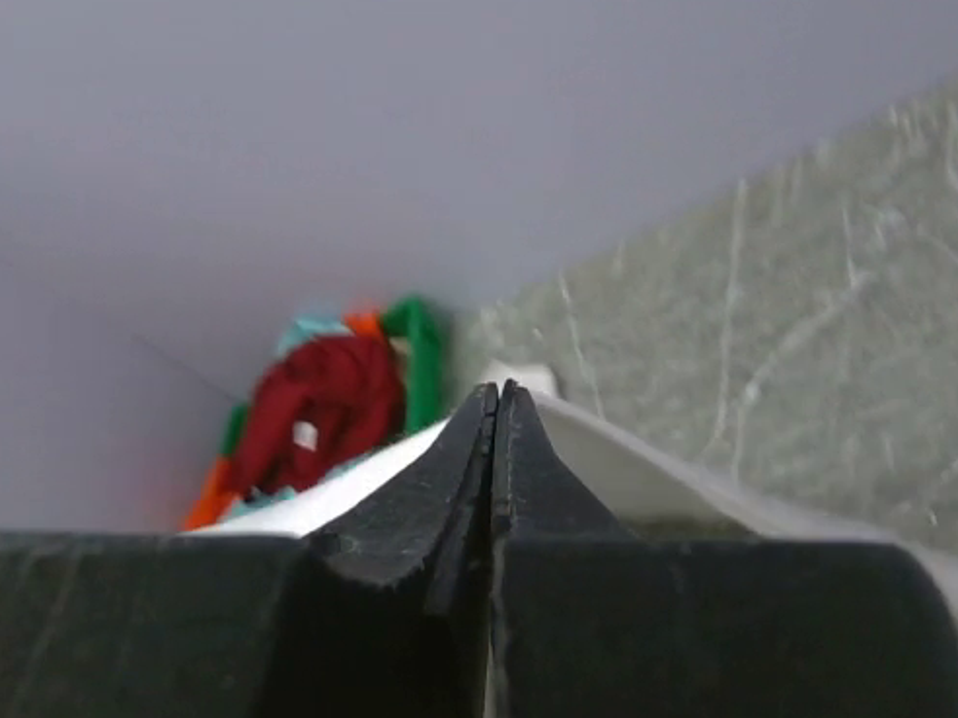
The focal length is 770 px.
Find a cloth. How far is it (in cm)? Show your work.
Pixel: (328, 401)
Opposite edges: (230, 461), (394, 362)
Size in the image = √((394 − 230)² + (461 − 362)²) = 192 px
Actual size ≈ 23.2 cm
Distance from the camera = focal length × actual size / size in the image = 770 × 23.2 / 192 = 93.0 cm
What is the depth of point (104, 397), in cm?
102.2
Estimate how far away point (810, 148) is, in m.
0.805
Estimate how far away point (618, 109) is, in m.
0.789
